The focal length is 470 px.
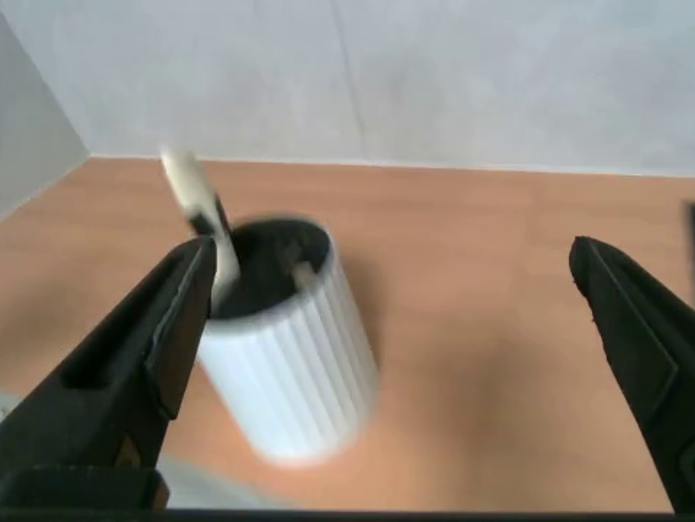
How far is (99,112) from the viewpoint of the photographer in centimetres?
113.9

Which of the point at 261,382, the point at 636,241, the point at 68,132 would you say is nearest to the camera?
the point at 261,382

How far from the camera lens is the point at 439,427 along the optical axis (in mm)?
488

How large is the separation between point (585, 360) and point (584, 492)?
5.81 inches

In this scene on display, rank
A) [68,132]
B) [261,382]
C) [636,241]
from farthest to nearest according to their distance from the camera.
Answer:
[68,132], [636,241], [261,382]

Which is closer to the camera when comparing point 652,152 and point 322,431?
point 322,431

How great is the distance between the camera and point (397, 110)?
0.818 m

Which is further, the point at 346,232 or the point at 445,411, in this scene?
the point at 346,232

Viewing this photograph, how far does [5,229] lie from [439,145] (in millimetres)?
958

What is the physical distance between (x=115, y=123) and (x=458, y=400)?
1.046m

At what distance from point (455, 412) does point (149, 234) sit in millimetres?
676

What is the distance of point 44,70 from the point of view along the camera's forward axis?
3.602 feet

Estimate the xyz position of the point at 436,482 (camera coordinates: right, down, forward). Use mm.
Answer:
(85, 210, 447)

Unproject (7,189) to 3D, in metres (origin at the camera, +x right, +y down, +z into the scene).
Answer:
(-0.758, -0.161, 1.074)

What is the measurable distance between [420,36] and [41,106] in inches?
35.82

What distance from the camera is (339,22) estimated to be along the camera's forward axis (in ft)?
2.468

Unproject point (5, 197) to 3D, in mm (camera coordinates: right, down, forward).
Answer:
(-762, -141, 1071)

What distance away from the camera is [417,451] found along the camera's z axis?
1.556 feet

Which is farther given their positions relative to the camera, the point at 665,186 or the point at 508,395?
the point at 665,186

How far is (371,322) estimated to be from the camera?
2.010 ft

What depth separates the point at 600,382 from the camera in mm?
489

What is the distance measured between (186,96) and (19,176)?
448 mm

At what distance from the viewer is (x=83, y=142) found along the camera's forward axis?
3.990 ft
